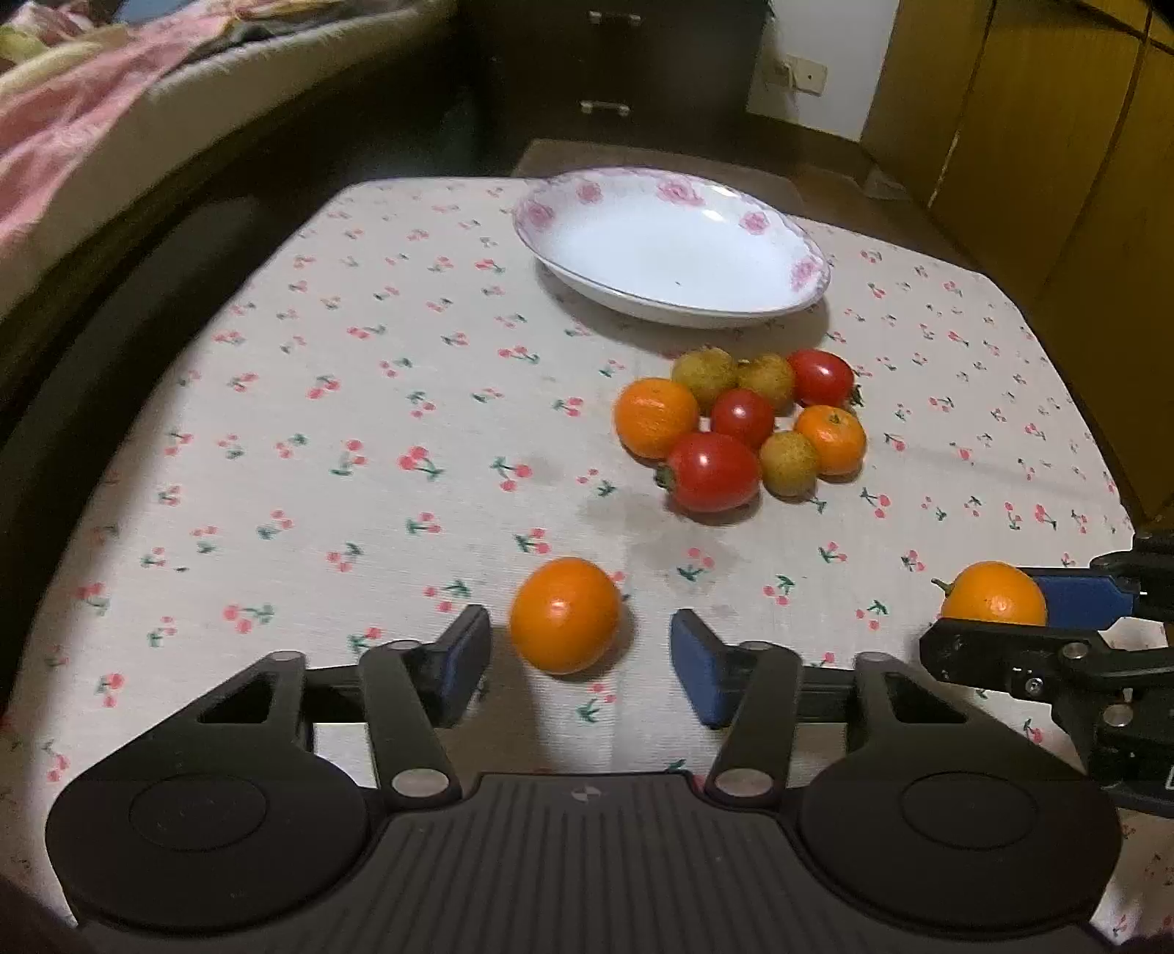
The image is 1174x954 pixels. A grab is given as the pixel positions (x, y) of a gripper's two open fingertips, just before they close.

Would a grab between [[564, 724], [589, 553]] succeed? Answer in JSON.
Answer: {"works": true}

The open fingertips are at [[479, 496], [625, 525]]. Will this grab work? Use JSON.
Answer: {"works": false, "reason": "misses"}

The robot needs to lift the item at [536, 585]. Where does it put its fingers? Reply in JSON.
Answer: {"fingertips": [[480, 614], [646, 647]]}

